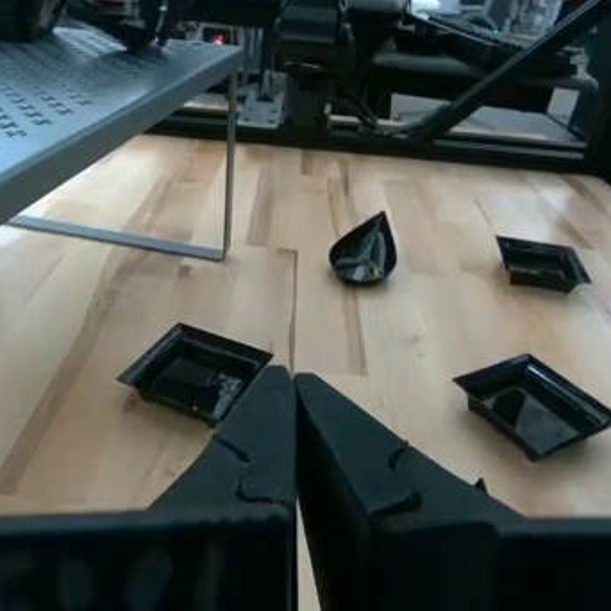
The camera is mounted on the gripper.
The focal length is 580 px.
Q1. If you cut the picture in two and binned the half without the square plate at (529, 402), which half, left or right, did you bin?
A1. Left.

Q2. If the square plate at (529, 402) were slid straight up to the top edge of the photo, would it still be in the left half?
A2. No.

